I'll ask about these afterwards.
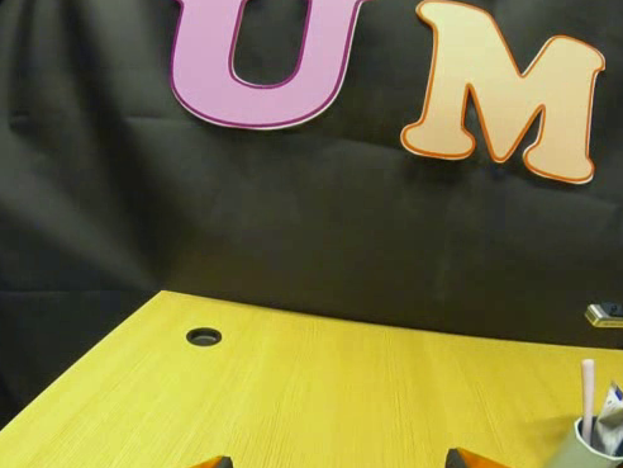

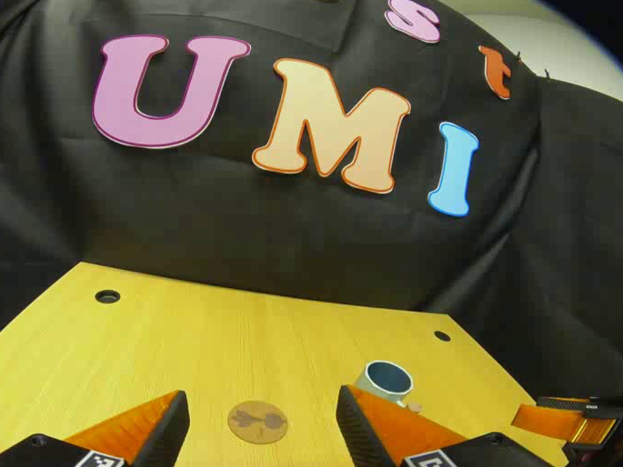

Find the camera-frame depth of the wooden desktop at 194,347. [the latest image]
15.2 inches.

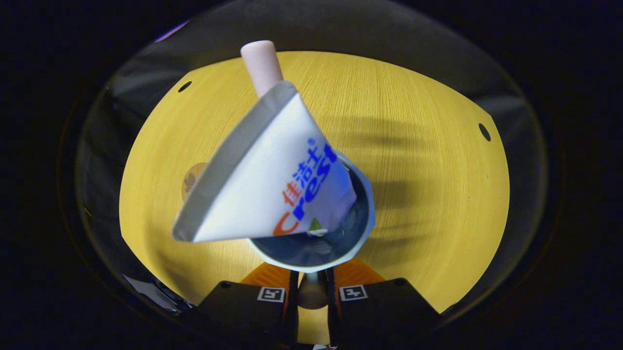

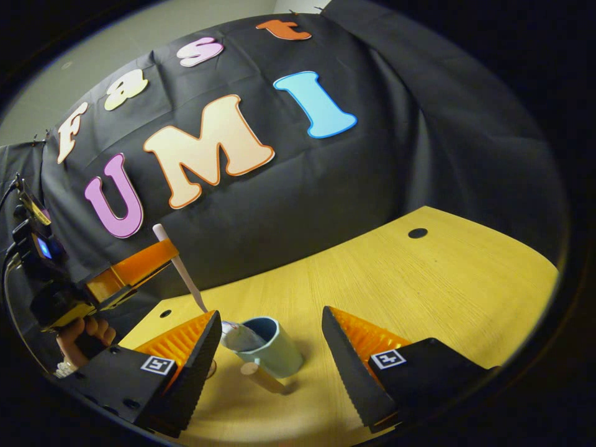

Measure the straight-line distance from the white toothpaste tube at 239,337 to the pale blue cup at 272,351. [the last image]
1.7 inches.

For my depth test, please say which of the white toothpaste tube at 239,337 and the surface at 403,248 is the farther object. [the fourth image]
The surface at 403,248.

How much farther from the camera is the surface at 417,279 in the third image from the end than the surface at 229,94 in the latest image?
11.9 inches.

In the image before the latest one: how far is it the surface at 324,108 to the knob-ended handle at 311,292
9.6 inches.

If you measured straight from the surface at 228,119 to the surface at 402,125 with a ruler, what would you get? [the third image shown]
11.0 inches.

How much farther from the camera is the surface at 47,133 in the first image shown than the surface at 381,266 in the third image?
16.4 inches.

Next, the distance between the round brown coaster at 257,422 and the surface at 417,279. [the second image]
23.7 inches.

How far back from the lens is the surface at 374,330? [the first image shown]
26.4 inches.

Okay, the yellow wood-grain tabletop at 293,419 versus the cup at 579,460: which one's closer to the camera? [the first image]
The cup.

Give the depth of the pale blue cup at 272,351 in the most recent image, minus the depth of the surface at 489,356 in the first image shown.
-16.9 inches.

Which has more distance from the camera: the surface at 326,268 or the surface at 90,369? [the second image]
The surface at 326,268.

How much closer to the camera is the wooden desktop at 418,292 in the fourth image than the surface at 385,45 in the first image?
10.4 inches.

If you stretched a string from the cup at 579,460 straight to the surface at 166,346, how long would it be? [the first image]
21.8 inches.

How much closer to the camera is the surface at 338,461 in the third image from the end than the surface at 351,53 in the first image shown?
11.9 inches.

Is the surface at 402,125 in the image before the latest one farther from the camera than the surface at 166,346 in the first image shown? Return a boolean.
False

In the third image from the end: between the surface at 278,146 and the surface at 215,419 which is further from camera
The surface at 278,146.

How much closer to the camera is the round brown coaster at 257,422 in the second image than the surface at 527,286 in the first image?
13.6 inches.

